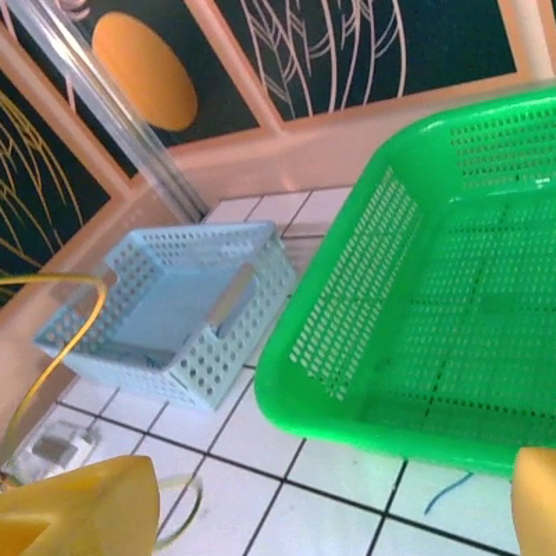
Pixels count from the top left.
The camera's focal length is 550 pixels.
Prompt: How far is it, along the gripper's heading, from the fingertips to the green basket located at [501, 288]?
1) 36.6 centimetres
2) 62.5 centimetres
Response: 1

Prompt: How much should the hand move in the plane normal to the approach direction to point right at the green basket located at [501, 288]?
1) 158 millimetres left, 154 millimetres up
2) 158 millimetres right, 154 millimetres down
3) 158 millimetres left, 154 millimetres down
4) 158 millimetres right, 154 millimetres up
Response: 2

